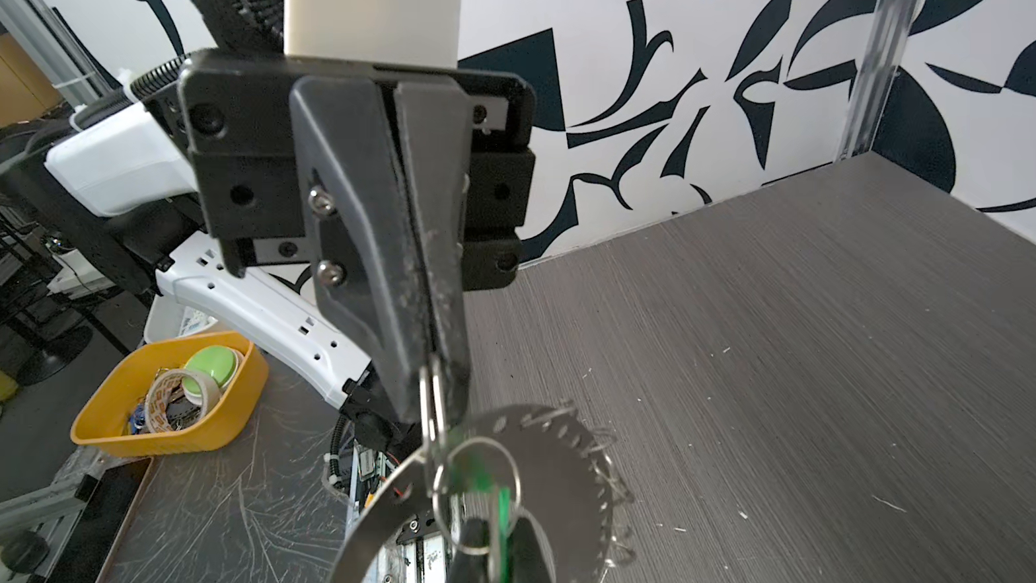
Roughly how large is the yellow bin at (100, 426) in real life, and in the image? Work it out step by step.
Physical size ≈ 25.6 cm
Opposite edges: (88, 402), (262, 386)
Size in pixels = √((262 - 88)² + (402 - 386)²) = 175 px
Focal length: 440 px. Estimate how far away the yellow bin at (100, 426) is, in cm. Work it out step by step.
Distance = focal length × physical size / size in pixels = 440 × 25.6 / 175 = 64.4 cm
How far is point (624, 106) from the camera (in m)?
0.657
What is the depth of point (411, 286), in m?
0.084
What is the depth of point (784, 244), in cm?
61.0
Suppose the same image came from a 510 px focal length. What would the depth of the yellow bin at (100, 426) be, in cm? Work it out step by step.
Distance = focal length × physical size / size in pixels = 510 × 25.6 / 175 = 74.6 cm
